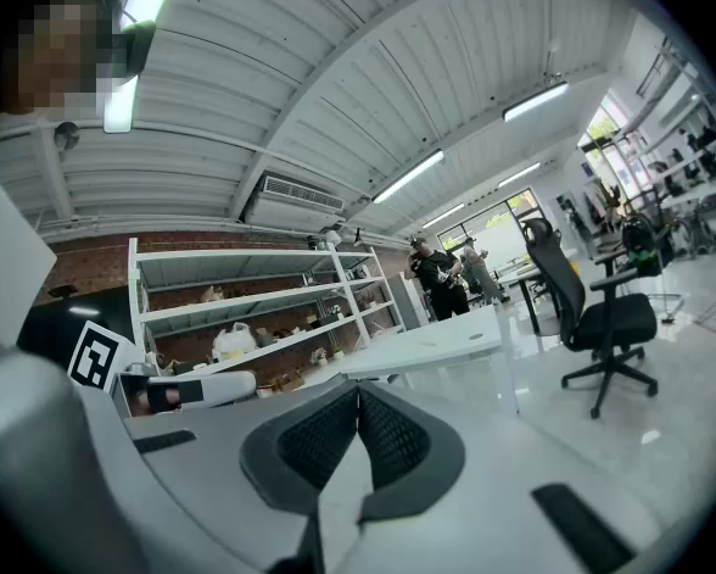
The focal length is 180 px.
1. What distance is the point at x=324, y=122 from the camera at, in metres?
about 1.545 m
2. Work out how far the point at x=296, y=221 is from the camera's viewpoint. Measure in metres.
about 2.543 m
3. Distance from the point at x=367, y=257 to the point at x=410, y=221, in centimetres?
about 225.6 cm
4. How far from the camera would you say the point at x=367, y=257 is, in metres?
about 3.092 m
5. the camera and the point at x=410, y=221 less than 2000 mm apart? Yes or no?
no
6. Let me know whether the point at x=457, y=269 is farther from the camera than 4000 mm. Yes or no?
no
